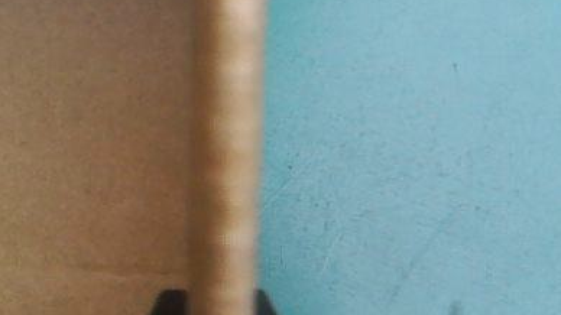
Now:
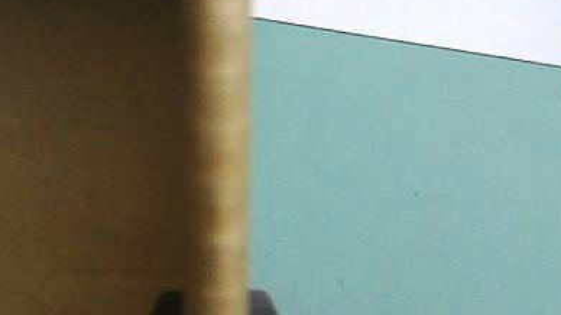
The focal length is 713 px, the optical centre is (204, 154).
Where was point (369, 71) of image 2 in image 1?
out of view
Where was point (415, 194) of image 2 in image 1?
out of view
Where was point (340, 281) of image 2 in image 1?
[430, 59]
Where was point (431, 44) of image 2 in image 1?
out of view
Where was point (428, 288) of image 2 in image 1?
[529, 75]
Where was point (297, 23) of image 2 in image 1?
out of view
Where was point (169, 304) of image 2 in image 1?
on the gripper
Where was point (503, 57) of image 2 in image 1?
out of view
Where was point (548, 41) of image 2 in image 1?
out of view
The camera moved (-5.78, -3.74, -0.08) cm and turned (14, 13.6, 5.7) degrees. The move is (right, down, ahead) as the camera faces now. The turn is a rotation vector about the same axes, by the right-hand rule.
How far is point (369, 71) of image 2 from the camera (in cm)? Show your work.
Same point in image 1: out of view, so can't triangulate
Depth ~ 55.0 cm
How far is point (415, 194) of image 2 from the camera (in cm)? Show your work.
Same point in image 1: out of view, so can't triangulate
Depth ~ 49.5 cm
